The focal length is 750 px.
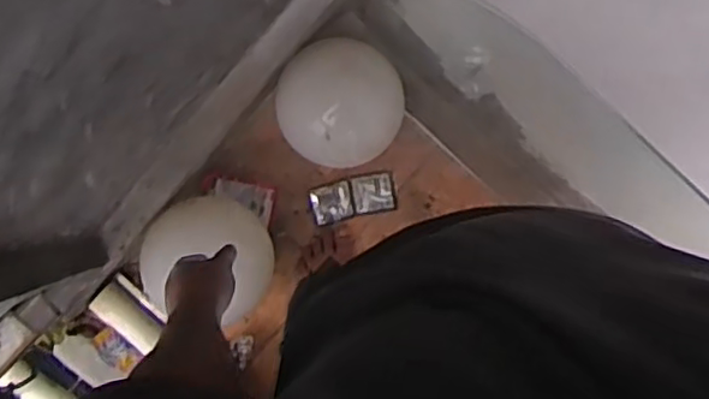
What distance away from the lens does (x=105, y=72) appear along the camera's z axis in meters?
0.59

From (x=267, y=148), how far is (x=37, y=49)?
2.958 ft

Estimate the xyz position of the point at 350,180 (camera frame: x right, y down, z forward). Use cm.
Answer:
(-0.8, -3.6, 143.3)

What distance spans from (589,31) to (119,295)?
37.47 inches

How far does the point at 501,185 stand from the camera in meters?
1.44

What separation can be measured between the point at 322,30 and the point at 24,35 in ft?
3.09

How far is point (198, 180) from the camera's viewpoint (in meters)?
1.33

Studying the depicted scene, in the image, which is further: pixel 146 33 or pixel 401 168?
pixel 401 168

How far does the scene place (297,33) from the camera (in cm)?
115.0

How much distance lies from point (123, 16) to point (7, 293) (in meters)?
0.28

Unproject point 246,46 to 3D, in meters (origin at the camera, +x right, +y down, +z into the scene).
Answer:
(-0.156, -0.222, 1.084)

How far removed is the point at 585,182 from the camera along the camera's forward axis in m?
1.30

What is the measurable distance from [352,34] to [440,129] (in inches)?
9.76

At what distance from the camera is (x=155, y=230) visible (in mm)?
1254

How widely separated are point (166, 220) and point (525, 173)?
0.65m

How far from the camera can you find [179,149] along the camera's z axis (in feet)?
3.65

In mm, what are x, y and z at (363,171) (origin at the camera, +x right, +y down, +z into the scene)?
(17, -54, 1428)

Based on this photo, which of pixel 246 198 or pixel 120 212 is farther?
pixel 246 198

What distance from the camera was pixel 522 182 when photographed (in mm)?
1402

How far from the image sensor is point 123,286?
139.0 centimetres

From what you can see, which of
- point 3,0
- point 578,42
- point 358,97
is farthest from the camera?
point 358,97

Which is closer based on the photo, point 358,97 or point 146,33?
point 146,33

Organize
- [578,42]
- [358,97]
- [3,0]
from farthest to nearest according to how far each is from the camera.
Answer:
[358,97], [578,42], [3,0]
